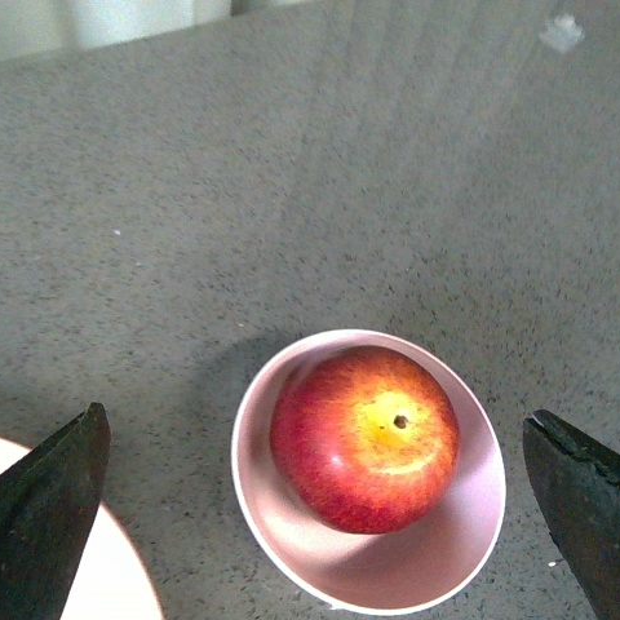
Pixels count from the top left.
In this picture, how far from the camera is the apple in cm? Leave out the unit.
19.5
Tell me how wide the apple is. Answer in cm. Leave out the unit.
7.2
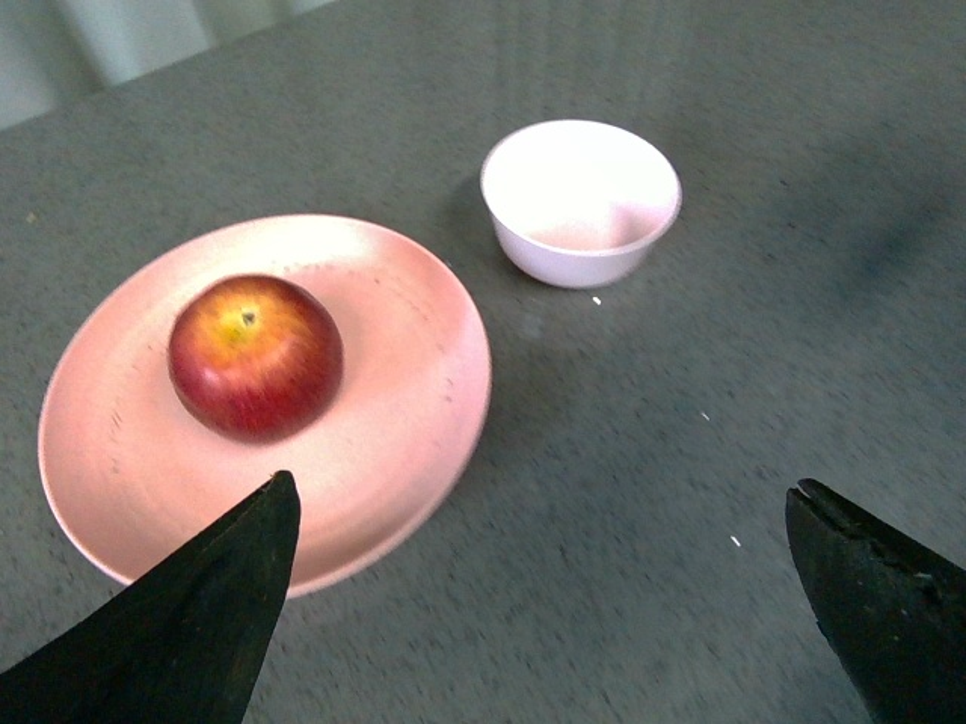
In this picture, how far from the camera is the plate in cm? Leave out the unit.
29.7
